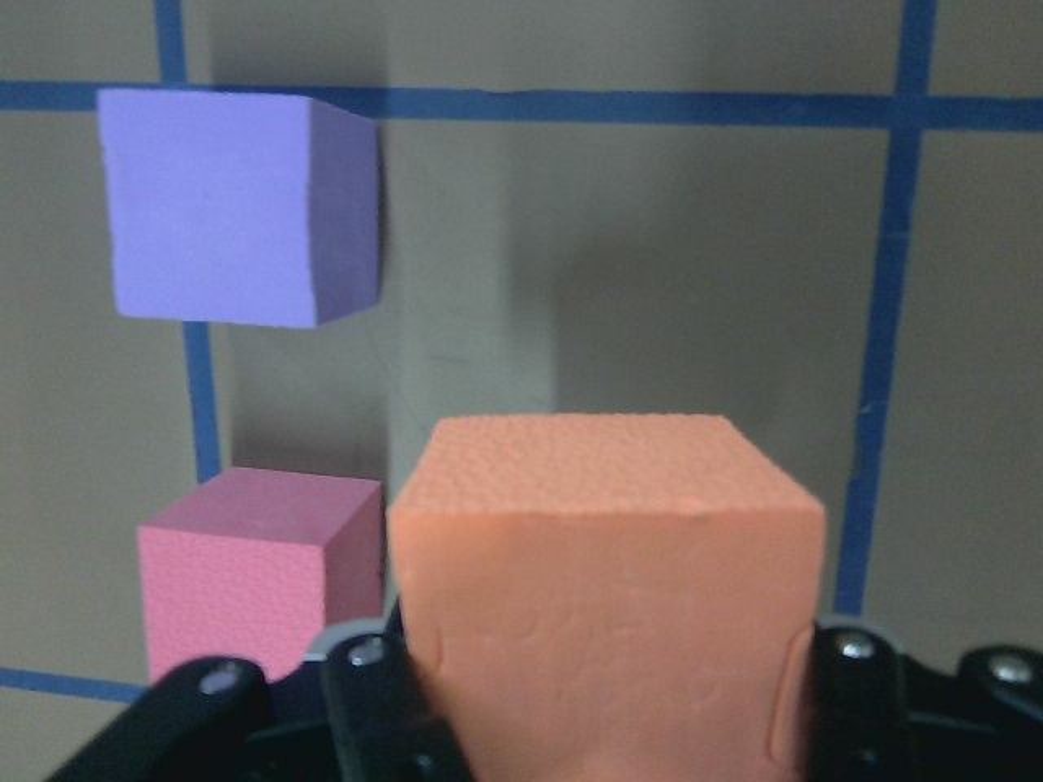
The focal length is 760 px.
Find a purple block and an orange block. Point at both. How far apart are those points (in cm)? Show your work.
Purple block: pixel (245, 194), depth ≈ 20.1 cm
Orange block: pixel (607, 571), depth ≈ 10.4 cm
Offset in the image plane ≈ 11.5 cm
Depth offset = 20.1 - 10.4 = 9.7 cm
Distance = √(offset in the image plane² + depth offset²) = √(11.5² + 9.7²) = 15.0 cm
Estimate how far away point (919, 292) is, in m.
0.247
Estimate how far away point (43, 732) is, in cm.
33.3
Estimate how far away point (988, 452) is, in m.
0.256
